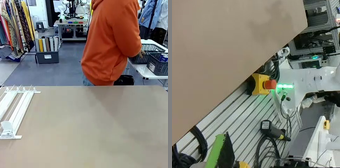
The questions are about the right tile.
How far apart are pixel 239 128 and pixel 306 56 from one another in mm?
2369

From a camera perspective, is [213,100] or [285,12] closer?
[213,100]

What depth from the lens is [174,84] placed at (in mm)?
412

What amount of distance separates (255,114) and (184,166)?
410mm

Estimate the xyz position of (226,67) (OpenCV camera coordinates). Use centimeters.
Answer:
(-7.3, -4.0, 54.4)

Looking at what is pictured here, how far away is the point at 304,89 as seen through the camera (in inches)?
38.05

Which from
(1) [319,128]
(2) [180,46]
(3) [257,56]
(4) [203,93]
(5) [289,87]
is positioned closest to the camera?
(2) [180,46]

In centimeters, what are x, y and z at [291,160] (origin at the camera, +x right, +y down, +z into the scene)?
(16.5, 37.3, 103.6)

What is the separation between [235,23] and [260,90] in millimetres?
319

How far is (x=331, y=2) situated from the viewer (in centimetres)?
240.1

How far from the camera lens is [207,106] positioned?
0.48 meters

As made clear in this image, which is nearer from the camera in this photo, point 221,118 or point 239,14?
point 239,14

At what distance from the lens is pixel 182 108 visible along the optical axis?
0.43 meters

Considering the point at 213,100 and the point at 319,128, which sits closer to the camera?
the point at 213,100

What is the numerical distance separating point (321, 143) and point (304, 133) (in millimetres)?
146

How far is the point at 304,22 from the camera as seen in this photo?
40.97 inches

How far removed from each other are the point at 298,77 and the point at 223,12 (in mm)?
528

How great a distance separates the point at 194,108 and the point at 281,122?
67.3 cm

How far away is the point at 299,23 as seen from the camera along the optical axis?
978 millimetres

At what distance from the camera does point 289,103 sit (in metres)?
1.04

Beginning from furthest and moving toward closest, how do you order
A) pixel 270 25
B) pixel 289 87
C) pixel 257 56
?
pixel 289 87 > pixel 270 25 > pixel 257 56

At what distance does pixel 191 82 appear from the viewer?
451 mm

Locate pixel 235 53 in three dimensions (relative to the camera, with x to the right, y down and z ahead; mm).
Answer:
(-55, -79, 577)
